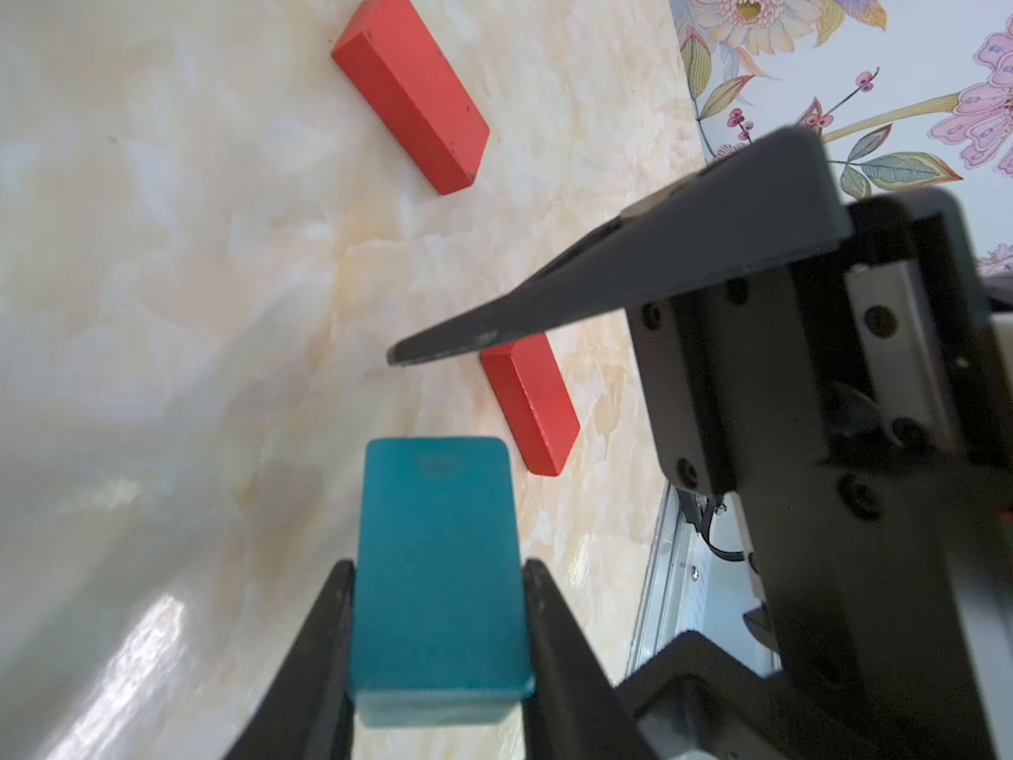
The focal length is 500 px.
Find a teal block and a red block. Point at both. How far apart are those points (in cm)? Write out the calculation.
Teal block: at (442, 666), depth ≈ 7.7 cm
Red block: at (387, 55), depth ≈ 14.9 cm
Gap across the image ≈ 12.5 cm
Depth gap = 14.9 - 7.7 = 7.2 cm
Distance = sqrt(gap across the image^2 + depth gap^2) = sqrt(12.5^2 + 7.2^2) = 14.4 cm
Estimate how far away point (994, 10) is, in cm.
45.3
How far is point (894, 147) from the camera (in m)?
0.54
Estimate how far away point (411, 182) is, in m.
0.17
